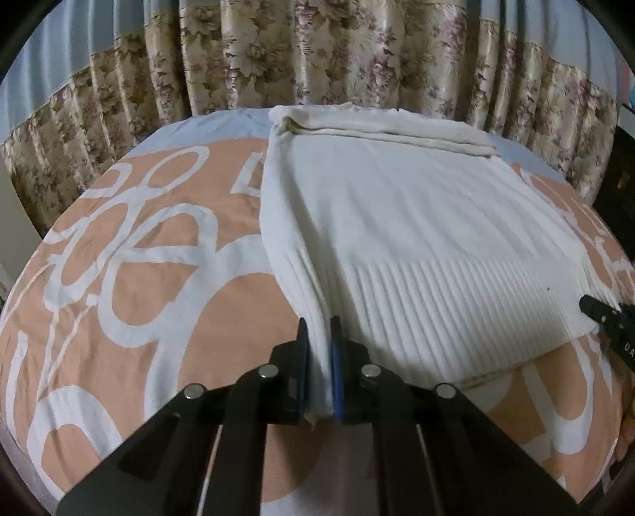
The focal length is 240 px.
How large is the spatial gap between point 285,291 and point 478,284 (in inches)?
5.02

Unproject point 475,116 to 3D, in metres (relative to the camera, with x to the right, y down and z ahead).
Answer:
(0.522, -0.480, 0.578)

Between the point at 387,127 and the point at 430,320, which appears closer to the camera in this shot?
the point at 430,320

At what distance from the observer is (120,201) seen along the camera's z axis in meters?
0.232

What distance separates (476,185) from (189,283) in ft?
1.031

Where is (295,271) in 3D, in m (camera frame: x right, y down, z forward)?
(-0.014, 0.006, 0.146)

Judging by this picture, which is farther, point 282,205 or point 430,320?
point 282,205

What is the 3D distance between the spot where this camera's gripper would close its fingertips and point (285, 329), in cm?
1.7

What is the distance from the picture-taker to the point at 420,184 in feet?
0.756

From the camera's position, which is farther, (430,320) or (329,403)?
(430,320)

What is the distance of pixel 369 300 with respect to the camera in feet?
0.449

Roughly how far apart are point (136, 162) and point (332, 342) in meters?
0.446

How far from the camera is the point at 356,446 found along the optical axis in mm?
85

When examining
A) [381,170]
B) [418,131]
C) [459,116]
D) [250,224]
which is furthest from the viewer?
[459,116]

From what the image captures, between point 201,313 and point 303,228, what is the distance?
0.093 m

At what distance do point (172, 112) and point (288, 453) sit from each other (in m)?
0.908

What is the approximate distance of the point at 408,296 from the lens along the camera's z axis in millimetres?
137

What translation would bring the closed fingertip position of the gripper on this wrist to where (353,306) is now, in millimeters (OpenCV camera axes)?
(20, -9, 4)

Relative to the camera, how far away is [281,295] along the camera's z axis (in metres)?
0.144

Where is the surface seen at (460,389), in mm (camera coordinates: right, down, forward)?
(73, 66, 97)

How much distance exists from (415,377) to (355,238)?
103 mm

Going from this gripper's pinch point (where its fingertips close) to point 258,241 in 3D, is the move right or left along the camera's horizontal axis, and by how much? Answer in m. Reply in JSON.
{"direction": "left", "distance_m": 0.043}

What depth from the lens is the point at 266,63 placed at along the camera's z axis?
578mm

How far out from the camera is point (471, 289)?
0.137 meters

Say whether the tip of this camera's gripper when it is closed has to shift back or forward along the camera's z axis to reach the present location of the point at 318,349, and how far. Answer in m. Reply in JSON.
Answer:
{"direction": "back", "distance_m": 0.021}

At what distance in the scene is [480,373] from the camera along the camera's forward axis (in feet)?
0.326

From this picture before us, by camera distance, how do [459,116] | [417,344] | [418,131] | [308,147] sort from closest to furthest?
[417,344], [308,147], [418,131], [459,116]
